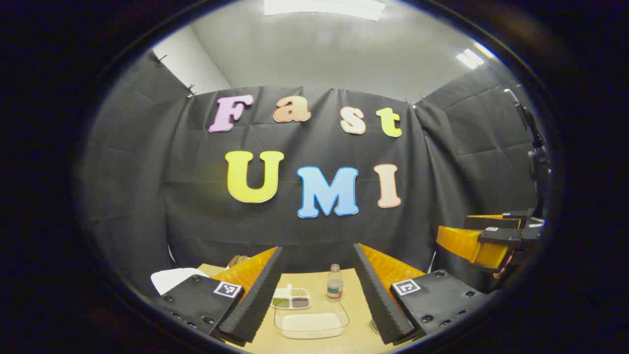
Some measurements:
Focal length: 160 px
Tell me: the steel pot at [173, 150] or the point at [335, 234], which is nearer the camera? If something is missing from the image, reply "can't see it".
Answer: can't see it
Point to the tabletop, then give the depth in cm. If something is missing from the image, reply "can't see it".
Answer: [356, 288], 56cm
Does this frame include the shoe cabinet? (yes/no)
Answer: no
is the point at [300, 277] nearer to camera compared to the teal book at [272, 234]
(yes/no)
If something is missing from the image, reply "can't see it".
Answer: can't see it
